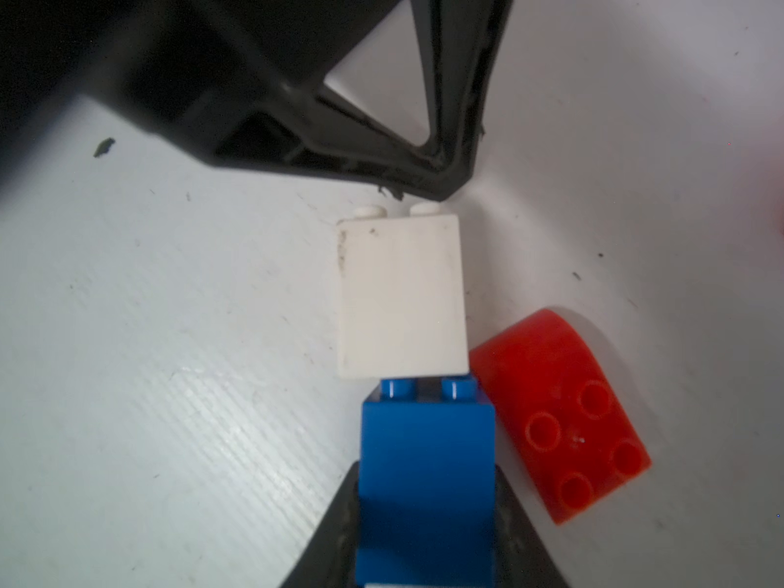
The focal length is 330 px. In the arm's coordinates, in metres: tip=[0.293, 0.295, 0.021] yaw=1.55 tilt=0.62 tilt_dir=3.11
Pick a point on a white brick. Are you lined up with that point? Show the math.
White brick: pixel (401, 295)
Going straight down, the gripper lands at: (423, 480)
Gap right in the image ≈ -0.007 m
Gap up in the image ≈ 0.049 m
Image right, in the arm's axes = (cos(yaw), sin(yaw)) = (cos(1.55), sin(1.55)) = (0.021, 1.000)
Image up, in the arm's axes = (-sin(yaw), cos(yaw)) = (-1.000, 0.021)
Move = gap right · image right + gap up · image up = -0.007 · (0.021, 1.000) + 0.049 · (-1.000, 0.021) = (-0.049, -0.006) m
Target = tip + move = (0.293, 0.295) + (-0.049, -0.006) = (0.244, 0.289) m
Distance to move = √((-0.049)² + (-0.006)²) = 0.049 m
Lined up (within 0.02 m)? 0.049 ≥ 0.02, so no
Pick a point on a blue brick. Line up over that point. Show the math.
Blue brick: pixel (428, 447)
Going straight down, the gripper lands at: (423, 480)
Gap right in the image ≈ 0.001 m
Gap up in the image ≈ 0.013 m
Image right, in the arm's axes = (cos(yaw), sin(yaw)) = (cos(1.55), sin(1.55)) = (0.021, 1.000)
Image up, in the arm's axes = (-sin(yaw), cos(yaw)) = (-1.000, 0.021)
Move = gap right · image right + gap up · image up = 0.001 · (0.021, 1.000) + 0.013 · (-1.000, 0.021) = (-0.013, 0.001) m
Target = tip + move = (0.293, 0.295) + (-0.013, 0.001) = (0.280, 0.296) m
Distance to move = √((-0.013)² + 0.001²) = 0.013 m
Already lined up (within 0.02 m)? 0.013 < 0.02, so yes
